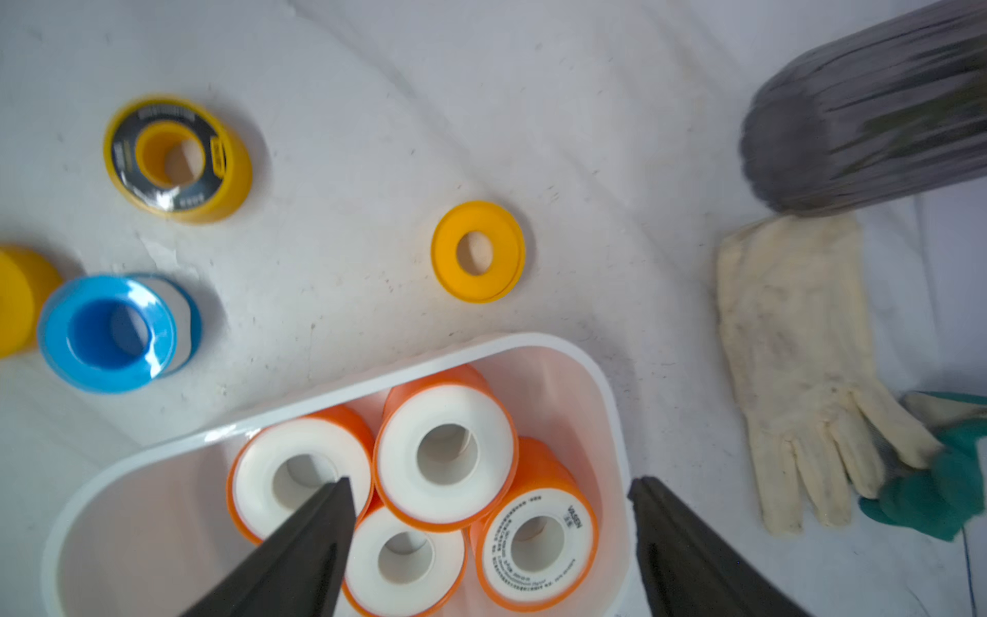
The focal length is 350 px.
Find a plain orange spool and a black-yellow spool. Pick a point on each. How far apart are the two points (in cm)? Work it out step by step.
Plain orange spool: pixel (354, 425), depth ≈ 19.7 cm
Black-yellow spool: pixel (156, 127), depth ≈ 16.7 cm
Offset across the image ≈ 16.8 cm
Depth offset = 19.7 − 16.7 = 3.0 cm
Total distance = √(offset across the image² + depth offset²) = √(16.8² + 3.0²) = 17.1 cm
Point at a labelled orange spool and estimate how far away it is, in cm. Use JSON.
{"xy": [536, 541], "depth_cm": 19.8}
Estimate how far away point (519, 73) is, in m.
0.220
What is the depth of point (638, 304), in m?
0.250
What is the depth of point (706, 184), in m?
0.254
